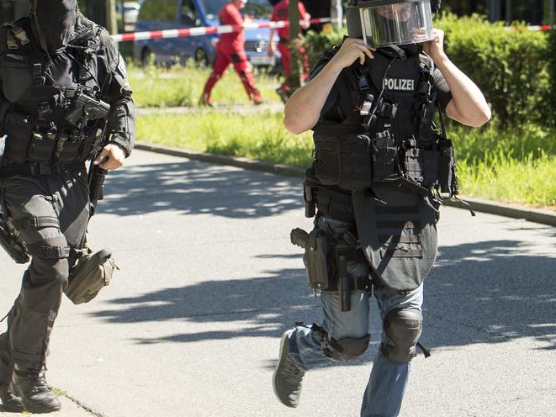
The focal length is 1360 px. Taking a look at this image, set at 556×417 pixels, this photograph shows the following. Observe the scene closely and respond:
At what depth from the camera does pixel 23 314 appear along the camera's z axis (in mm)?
5328

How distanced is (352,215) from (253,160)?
941cm

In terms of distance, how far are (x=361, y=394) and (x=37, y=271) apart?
1564 mm

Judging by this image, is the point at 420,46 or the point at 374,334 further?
the point at 374,334

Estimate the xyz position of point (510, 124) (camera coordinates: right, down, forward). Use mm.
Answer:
(2470, -900, 14586)

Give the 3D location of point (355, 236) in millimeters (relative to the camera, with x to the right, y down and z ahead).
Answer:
(271, 99, 4787)

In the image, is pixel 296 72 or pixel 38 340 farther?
pixel 296 72

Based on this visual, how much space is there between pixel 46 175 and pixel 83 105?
31 cm

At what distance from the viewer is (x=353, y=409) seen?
572 cm

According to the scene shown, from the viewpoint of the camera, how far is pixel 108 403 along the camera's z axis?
592cm

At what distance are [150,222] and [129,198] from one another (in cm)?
137

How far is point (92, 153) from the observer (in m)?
5.39

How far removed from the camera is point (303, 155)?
14.0 metres

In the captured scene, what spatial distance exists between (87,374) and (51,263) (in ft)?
4.38

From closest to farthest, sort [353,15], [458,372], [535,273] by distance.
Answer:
[353,15] < [458,372] < [535,273]

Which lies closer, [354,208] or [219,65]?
[354,208]

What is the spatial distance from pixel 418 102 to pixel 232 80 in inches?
712

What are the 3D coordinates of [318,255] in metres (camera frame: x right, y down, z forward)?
(0.14, 0.16, 4.73)

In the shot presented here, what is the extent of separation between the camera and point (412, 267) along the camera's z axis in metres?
4.75

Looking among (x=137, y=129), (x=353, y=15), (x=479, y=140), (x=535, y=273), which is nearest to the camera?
(x=353, y=15)

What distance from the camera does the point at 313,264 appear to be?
4.74 meters

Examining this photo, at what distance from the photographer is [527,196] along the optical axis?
11.0m

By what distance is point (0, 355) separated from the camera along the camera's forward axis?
557 cm
